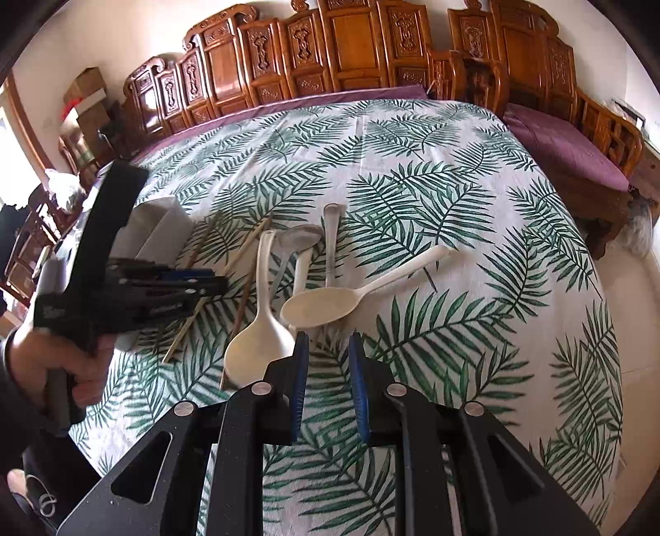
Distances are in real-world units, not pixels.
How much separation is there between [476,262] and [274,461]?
23.5 cm

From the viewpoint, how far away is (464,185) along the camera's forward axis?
268 millimetres

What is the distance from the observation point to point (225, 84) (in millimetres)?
1005

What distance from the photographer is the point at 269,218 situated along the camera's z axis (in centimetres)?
28.6

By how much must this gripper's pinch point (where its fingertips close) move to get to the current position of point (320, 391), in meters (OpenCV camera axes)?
(-0.007, 0.045, 0.041)

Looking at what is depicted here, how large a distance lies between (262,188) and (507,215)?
1.040 feet

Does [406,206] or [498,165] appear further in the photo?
[498,165]

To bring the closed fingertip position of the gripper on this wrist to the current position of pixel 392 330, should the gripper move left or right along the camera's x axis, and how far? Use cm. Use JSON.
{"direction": "right", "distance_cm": 4.8}

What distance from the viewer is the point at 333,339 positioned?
0.631 ft

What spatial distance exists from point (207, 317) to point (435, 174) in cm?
31.5

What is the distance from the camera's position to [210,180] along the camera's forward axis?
15.52 inches

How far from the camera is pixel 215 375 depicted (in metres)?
0.190

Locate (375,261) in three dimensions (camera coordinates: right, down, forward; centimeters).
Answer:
(4.3, -1.6, 22.7)

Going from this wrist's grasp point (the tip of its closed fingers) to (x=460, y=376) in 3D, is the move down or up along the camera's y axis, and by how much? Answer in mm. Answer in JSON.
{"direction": "down", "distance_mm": 34}

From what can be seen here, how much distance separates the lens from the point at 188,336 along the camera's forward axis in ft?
0.712

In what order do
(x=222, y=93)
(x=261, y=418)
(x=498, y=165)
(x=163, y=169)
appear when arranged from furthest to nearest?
(x=222, y=93) > (x=163, y=169) > (x=498, y=165) > (x=261, y=418)

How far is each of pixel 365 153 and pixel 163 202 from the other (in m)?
0.305

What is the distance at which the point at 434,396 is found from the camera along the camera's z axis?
152 mm

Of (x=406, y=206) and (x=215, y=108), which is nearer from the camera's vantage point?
(x=406, y=206)

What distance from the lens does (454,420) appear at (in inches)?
2.65

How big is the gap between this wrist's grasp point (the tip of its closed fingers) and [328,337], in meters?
0.065

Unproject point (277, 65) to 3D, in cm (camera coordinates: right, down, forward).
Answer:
(-25.2, -104.9, 90.4)

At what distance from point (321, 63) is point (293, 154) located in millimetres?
939

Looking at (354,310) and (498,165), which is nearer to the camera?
(354,310)

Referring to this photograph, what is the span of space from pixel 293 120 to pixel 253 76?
2.902ft

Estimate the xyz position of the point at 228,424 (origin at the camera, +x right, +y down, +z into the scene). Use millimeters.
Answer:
(-28, 41, 60)

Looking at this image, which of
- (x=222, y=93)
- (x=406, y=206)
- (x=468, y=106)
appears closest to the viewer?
(x=406, y=206)
